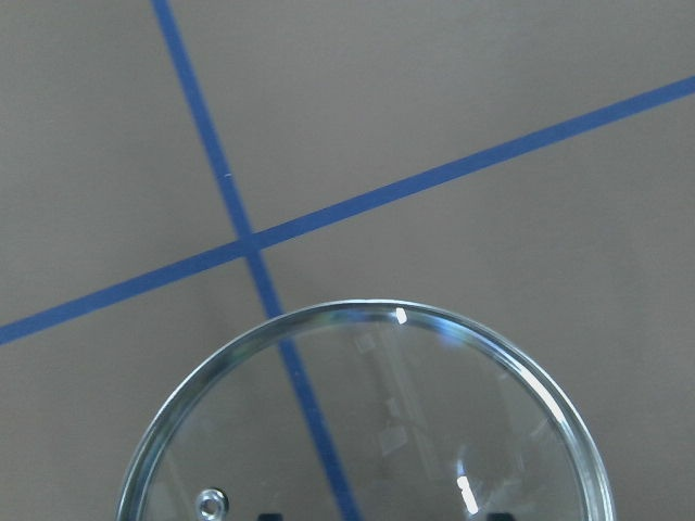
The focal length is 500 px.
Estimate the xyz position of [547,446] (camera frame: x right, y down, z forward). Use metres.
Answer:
(0.082, 0.075, 0.205)

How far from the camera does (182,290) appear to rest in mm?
292

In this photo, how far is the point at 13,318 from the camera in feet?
0.957

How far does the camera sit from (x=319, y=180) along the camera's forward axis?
0.298 m

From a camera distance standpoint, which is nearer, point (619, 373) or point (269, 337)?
point (269, 337)

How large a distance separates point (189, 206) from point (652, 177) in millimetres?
273

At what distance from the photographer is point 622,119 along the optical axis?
11.81 inches

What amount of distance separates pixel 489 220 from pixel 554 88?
0.297 feet

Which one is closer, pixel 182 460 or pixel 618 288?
pixel 182 460

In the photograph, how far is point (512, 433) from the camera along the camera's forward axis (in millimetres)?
212

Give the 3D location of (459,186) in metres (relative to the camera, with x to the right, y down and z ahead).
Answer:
(0.066, -0.045, 0.297)

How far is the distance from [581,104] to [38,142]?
0.326m

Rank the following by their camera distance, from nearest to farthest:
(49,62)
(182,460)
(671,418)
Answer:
(182,460)
(671,418)
(49,62)

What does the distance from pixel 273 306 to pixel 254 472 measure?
94 millimetres

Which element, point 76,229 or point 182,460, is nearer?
point 182,460

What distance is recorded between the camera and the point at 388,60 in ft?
1.001

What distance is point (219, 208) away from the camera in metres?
0.297

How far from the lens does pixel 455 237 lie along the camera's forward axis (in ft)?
0.965

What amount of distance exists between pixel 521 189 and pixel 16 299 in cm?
30.2

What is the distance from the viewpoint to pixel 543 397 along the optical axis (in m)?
0.203

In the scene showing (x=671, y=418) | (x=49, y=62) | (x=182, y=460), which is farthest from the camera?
(x=49, y=62)

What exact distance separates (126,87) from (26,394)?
0.189 meters

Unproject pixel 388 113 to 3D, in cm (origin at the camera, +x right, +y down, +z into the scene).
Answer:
(2.4, -8.9, 30.2)
